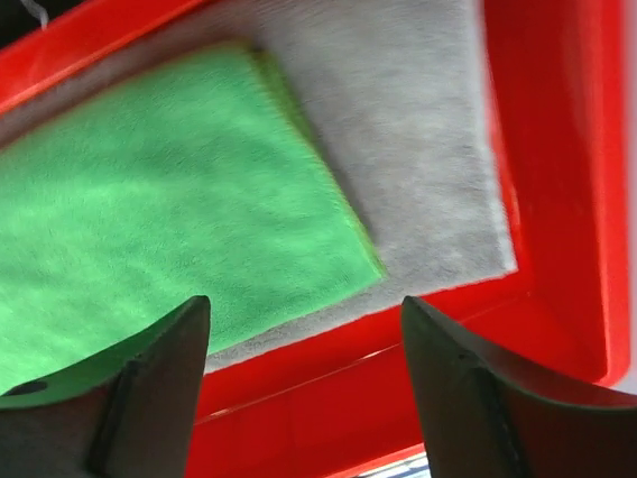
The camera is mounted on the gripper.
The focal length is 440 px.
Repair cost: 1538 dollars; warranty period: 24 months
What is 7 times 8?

7 times 8 is 56.

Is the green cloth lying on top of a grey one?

Yes, the green cloth is lying on top of a grey one.

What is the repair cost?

The repair cost is 1538 dollars.

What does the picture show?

It shows a folded green cloth on a grey cloth in a red container, with two dark gripper fingers at the bottom edge.

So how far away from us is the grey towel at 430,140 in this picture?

8.5 in

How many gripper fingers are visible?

Two gripper fingers are visible.

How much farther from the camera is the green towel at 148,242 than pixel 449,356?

4.4 in

